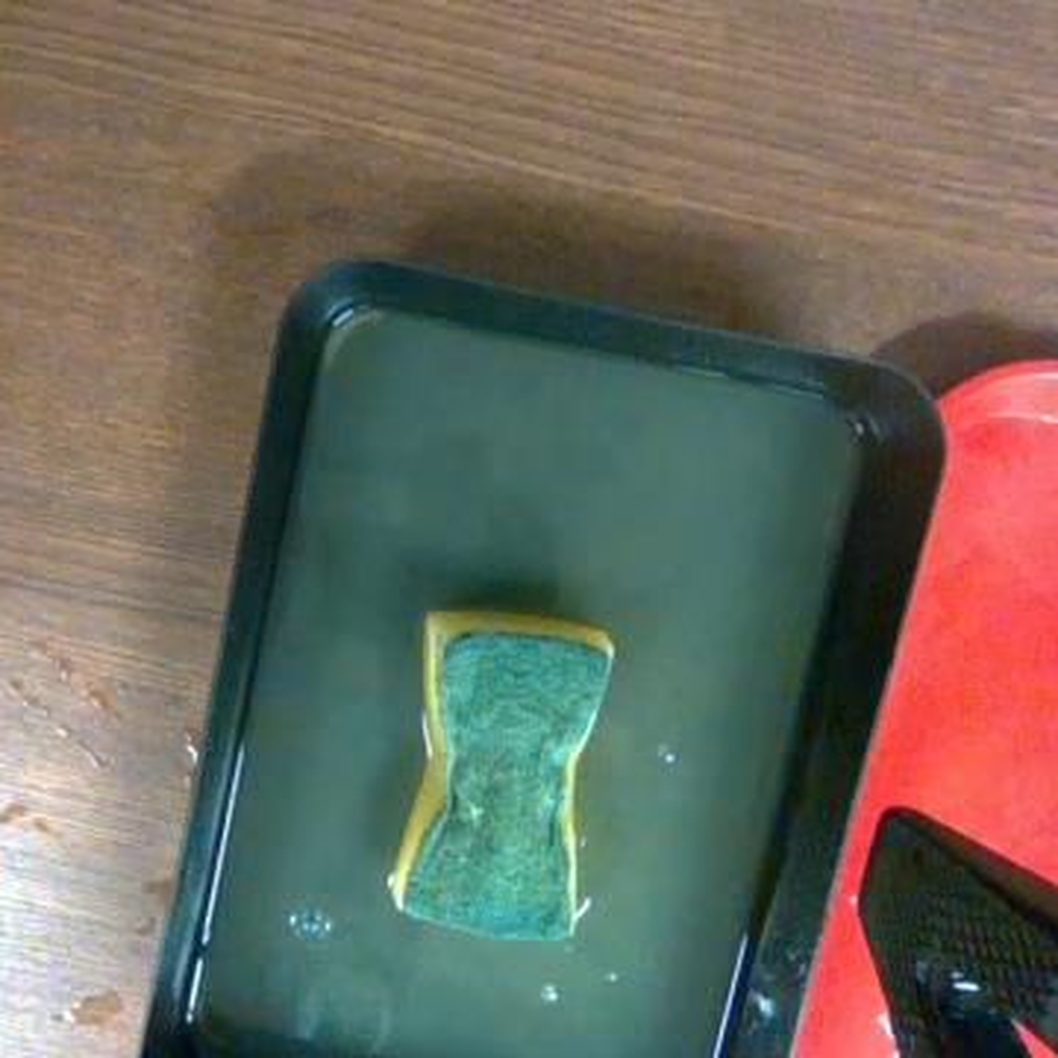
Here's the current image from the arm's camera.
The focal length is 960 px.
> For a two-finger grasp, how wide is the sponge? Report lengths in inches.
approximately 1.8 inches
